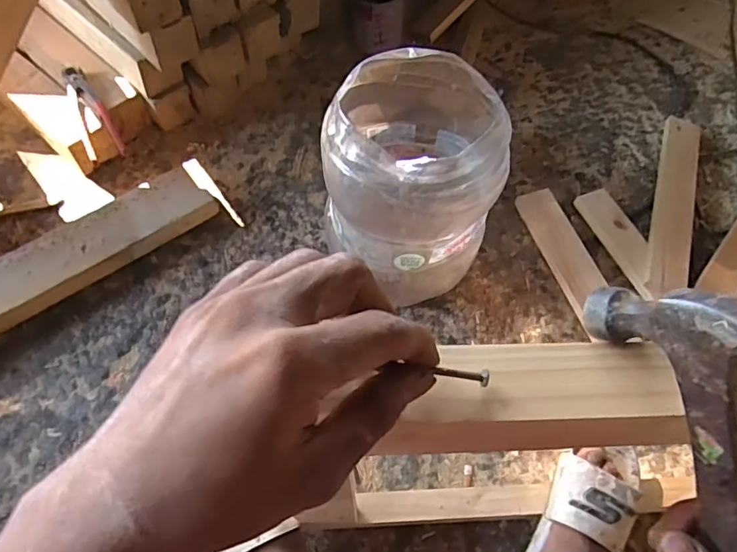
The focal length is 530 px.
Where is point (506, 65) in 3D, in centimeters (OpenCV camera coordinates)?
(30.6, -46.8, 115.7)

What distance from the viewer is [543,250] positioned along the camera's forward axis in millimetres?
909

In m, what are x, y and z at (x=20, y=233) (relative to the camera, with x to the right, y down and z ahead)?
(-0.594, -0.072, 0.931)

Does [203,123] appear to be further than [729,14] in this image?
No

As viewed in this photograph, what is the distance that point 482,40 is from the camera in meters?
1.182

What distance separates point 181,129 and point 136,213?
237mm

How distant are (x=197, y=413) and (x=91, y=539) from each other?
4.9 cm

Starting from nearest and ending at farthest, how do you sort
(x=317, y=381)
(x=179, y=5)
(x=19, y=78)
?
(x=317, y=381) < (x=179, y=5) < (x=19, y=78)

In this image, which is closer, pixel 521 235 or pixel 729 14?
pixel 521 235

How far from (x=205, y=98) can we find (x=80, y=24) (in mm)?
250

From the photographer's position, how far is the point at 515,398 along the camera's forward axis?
0.748 feet

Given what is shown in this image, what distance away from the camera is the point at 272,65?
1.105 metres

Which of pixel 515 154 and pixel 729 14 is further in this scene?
pixel 729 14

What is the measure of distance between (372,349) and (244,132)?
939mm

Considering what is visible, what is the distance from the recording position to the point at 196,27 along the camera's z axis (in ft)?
2.935

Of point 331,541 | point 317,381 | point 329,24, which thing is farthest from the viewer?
point 329,24

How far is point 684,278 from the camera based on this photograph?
0.830 m

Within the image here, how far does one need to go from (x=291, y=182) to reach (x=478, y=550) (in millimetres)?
676

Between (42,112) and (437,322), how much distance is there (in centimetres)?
78.1

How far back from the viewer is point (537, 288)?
0.874 metres

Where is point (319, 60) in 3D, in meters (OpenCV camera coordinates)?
(-0.102, -0.458, 1.126)

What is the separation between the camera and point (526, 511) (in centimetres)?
65.9

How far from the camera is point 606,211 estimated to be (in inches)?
36.24
